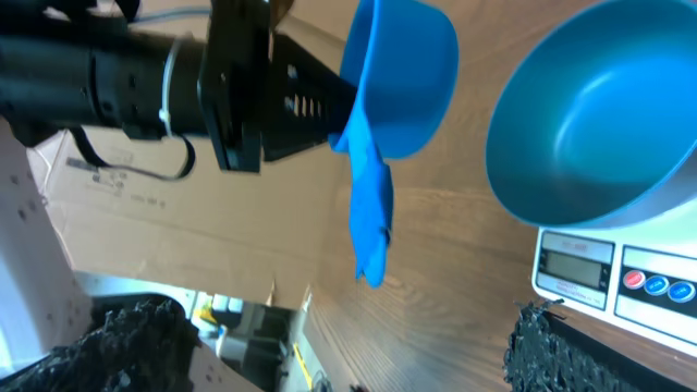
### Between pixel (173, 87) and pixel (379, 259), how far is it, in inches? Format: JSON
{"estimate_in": 5.8}

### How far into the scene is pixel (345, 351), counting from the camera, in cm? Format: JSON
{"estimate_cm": 68.6}

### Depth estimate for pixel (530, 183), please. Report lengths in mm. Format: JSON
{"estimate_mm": 320}

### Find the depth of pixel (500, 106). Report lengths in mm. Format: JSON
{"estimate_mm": 327}

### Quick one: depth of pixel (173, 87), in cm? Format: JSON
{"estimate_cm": 18.1}

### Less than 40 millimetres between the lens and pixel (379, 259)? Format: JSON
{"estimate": false}

